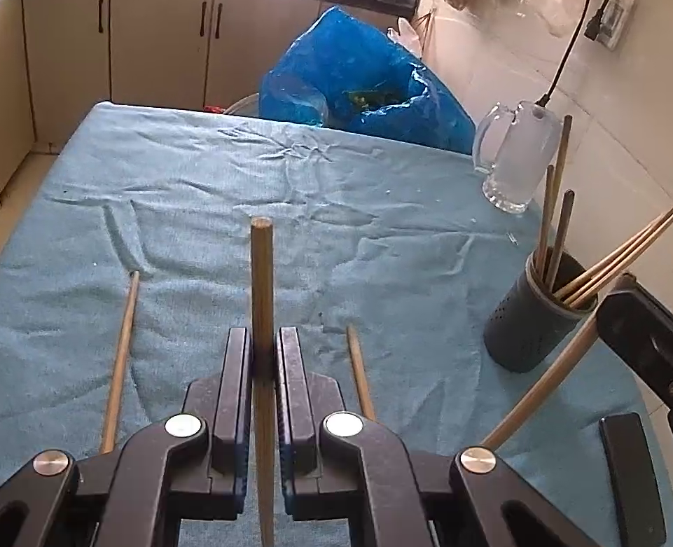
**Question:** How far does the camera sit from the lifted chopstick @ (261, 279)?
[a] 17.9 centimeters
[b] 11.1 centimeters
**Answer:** b

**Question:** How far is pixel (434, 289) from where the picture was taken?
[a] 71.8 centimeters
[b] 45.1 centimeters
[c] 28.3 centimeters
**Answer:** b

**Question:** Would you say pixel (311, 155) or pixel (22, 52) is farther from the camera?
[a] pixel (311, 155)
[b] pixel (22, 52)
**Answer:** b

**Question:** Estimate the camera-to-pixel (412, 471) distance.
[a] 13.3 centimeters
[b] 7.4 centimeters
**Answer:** b

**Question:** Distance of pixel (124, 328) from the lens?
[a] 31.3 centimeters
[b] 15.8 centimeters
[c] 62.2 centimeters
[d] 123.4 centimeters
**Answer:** a

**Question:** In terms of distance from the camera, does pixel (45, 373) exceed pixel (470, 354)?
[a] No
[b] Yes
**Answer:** a

